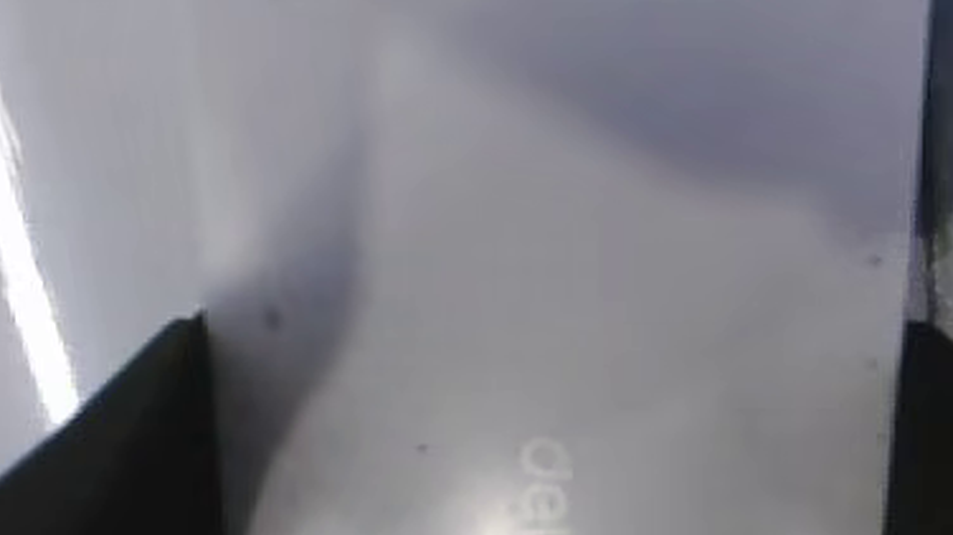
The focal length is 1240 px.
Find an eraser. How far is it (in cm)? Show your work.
Pixel: (569, 232)
Edge pixels: (206, 275), (906, 275)
Apparent size = 906 - 206 = 700 px
Actual size ~ 6.0 cm
Depth = focal length * actual size / apparent size = 1240 * 6.0 / 700 = 10.6 cm
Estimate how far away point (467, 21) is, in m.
0.101
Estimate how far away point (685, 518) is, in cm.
11.1
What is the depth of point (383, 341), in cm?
10.8
